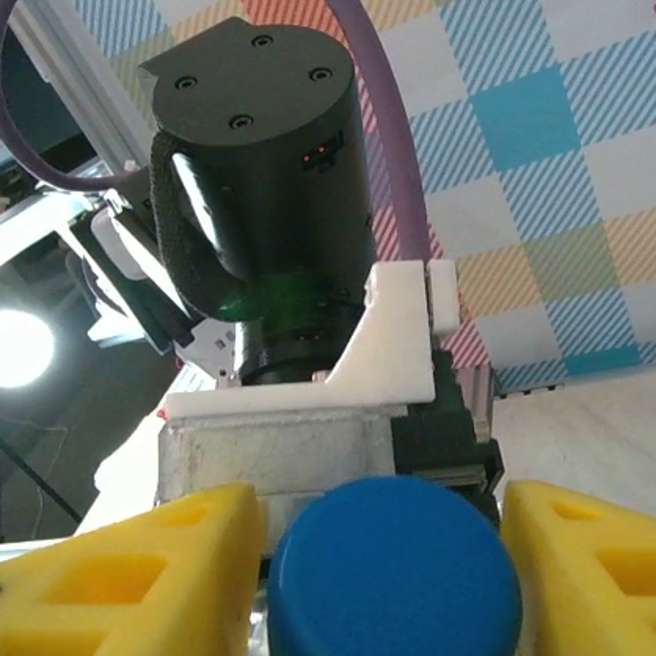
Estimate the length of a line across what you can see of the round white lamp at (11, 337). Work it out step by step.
Actual span ≈ 13.8 cm
Endpoints: (3, 386), (16, 311)
Span in the image = √((16 − 3)² + (386 − 311)²) = 76 px
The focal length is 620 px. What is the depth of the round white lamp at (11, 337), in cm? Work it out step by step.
Depth = focal length × actual span ÷ span in the image = 620 × 13.8 ÷ 76 = 112.6 cm
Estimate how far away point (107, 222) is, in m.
0.425
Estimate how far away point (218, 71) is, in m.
0.172
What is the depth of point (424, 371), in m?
0.114
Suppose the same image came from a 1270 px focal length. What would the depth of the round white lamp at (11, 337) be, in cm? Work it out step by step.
Depth = focal length × actual span ÷ span in the image = 1270 × 13.8 ÷ 76 = 230.6 cm
